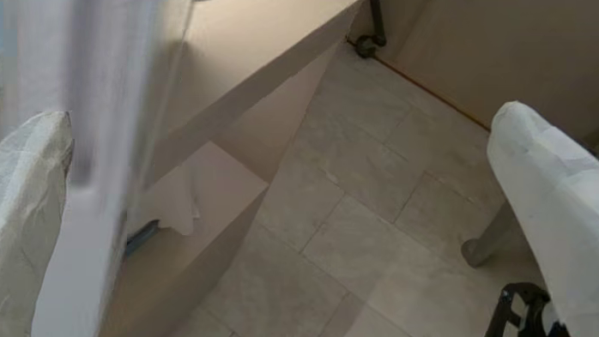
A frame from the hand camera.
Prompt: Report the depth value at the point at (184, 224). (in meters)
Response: About 0.95 m from the camera.

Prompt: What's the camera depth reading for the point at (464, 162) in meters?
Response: Approximately 2.20 m.

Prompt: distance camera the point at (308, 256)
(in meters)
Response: Around 1.65 m.

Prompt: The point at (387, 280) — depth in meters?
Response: Roughly 1.72 m from the viewpoint.

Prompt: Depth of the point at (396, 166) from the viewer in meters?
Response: Depth: 2.07 m.

